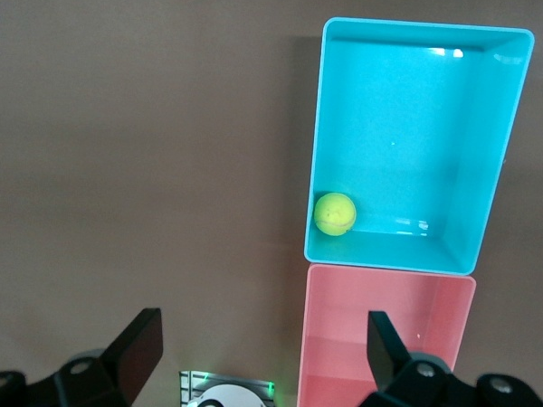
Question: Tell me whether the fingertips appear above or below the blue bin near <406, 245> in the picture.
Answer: In the picture, the fingertips are below the blue bin near <406, 245>.

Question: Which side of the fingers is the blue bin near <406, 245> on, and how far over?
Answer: About 0.198m to the right.

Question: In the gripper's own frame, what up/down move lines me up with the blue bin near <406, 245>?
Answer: Shift 0.071m down.

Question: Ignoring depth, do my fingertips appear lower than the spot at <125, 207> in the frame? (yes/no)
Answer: Yes.

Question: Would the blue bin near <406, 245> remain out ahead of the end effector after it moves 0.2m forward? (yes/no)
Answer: Yes

